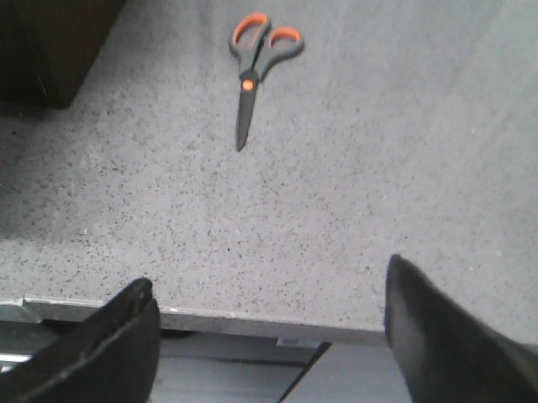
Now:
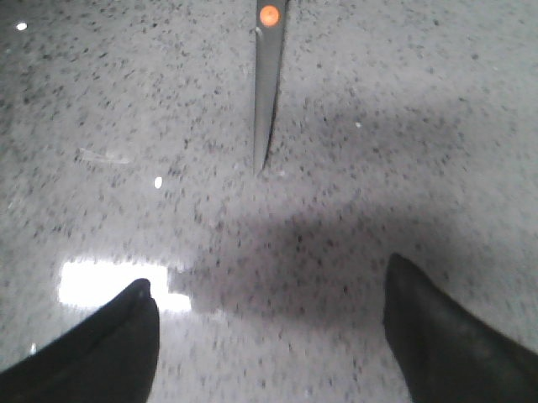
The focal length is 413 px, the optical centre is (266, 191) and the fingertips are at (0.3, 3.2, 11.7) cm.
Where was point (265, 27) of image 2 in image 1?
[245, 90]
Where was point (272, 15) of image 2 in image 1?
[249, 85]
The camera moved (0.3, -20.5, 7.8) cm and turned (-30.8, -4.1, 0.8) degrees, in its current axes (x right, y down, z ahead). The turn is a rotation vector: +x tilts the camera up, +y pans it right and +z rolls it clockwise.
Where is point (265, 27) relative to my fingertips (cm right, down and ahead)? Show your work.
Same point in image 1: (245, 90)
Lens distortion: small
Without the rotation = (245, 90) rotated by (30.8, 4.1, -0.8) degrees = (269, -215)
Shift in y = -215 - 27 = -242 px
Pixels from centre = -215 - 191 = -406 px
Depth = (focal length × move down - pixels from centre × move ahead) / shift = (413 × (-20.5) - (-406) × 7.8) / (-242) = (-8466.5 - (-3166.8)) / (-242) = -5299.7 / (-242) = 21.9 cm
Right of the camera = (x - centre x) × depth / focal length = (265 - 266) × 21.9 / 413 = -0.1 cm
Down from the camera = (y - centre y) × depth / focal length = (27 - 191) × 21.9 / 413 = -8.7 cm
From the fingertips = (right, down, depth) - fingertips = (-0.1, -8.7, 21.9) - (0.3, 3.2, 11.7) = (-0.4, -11.9, 10.2) cm
Between the fingers? no
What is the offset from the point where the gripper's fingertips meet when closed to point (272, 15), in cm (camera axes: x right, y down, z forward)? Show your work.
Same point in image 1: (249, 85)
Lens distortion: small
Without the rotation = (249, 85) rotated by (30.8, 4.1, -0.8) degrees = (275, -225)
Shift in y = -225 - 15 = -240 px
Pixels from centre = -225 - 191 = -416 px
Depth = (focal length × move down - pixels from centre × move ahead) / shift = (413 × (-20.5) - (-416) × 7.8) / (-240) = (-8466.5 - (-3244.8)) / (-240) = -5221.7 / (-240) = 21.8 cm
Right of the camera = (x - centre x) × depth / focal length = (272 - 266) × 21.8 / 413 = 0.3 cm
Down from the camera = (y - centre y) × depth / focal length = (15 - 191) × 21.8 / 413 = -9.3 cm
From the fingertips = (right, down, depth) - fingertips = (0.3, -9.3, 21.8) - (0.3, 3.2, 11.7) = (0.0, -12.5, 10.1) cm
Between the fingers? no
